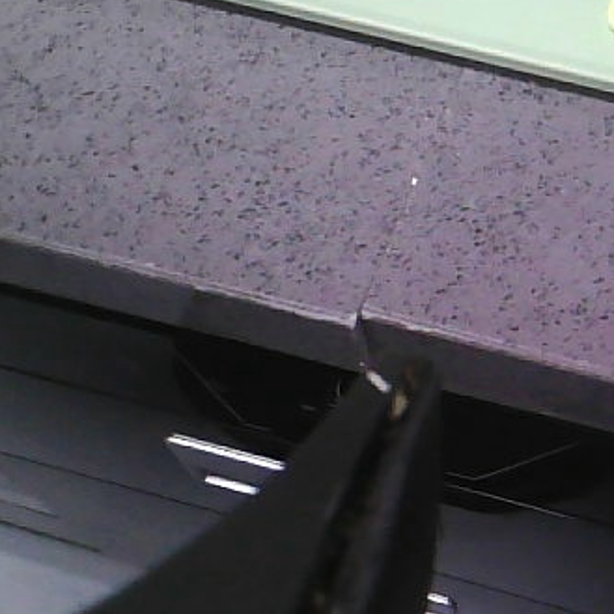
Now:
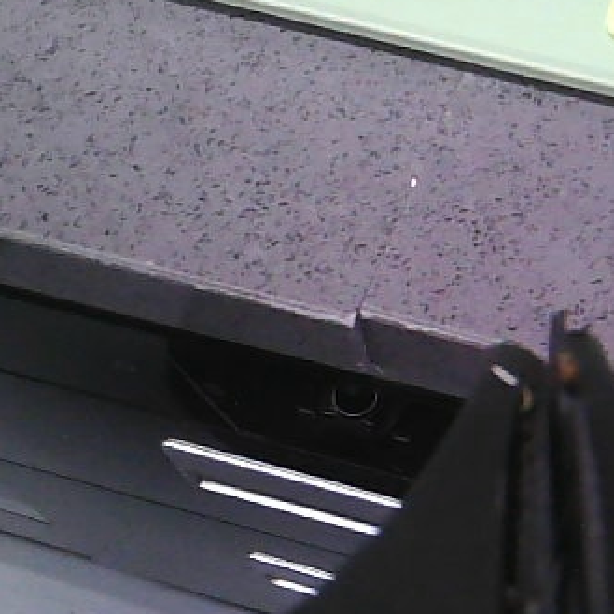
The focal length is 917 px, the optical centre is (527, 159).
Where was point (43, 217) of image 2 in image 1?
[42, 218]
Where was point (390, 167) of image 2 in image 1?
[391, 165]
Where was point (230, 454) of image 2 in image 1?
[234, 449]
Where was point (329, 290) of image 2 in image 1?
[329, 290]
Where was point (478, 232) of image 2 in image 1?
[479, 231]
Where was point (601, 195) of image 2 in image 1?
[603, 192]
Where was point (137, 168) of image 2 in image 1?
[136, 168]
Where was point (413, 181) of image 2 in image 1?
[413, 180]
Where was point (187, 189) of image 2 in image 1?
[186, 189]
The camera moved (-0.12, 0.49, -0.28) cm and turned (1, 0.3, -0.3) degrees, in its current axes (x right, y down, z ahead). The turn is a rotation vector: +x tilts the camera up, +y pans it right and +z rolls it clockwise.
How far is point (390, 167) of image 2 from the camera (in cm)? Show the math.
Match in image 1: (391, 165)
Lens distortion: small
With the camera's turn undone = (391, 165) rotated by (-1, -0.3, 0.3) degrees = (386, 180)
Parallax in y = 180 − 167 = 13 px
Pixels from centre = 180 − 159 = 21 px
Depth = (focal length × move down − pixels from centre × move ahead) / parallax = (917 × 0.49 − 21 × (-0.28)) / 13 = (449.33 − (-5.88)) / 13 = 455.21 / 13 = 35.0 cm
